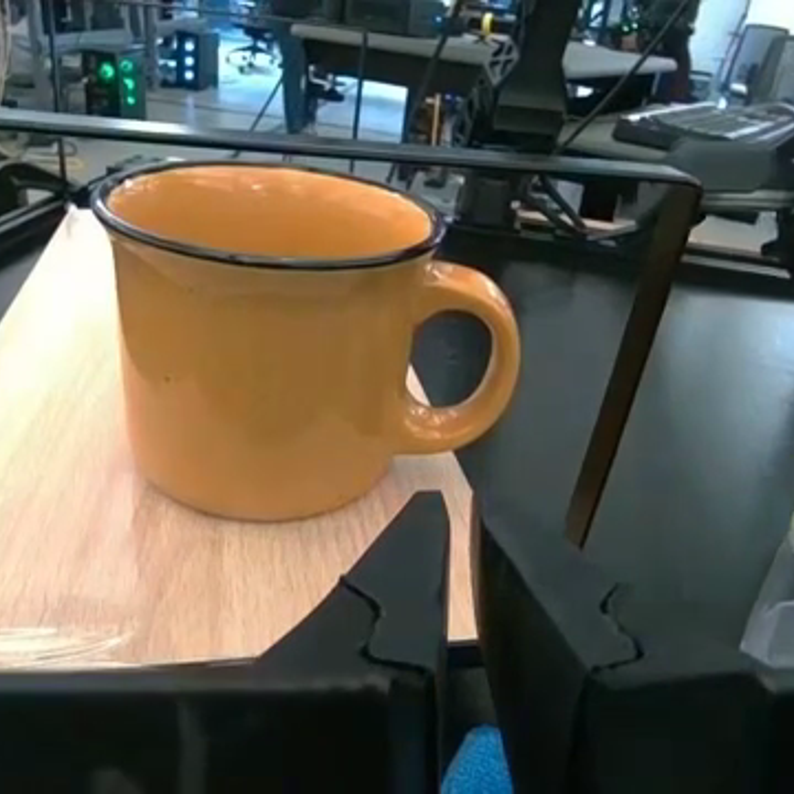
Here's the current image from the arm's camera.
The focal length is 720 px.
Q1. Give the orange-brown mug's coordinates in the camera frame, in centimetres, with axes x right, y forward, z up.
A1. (-2.9, 18.7, 3.3)

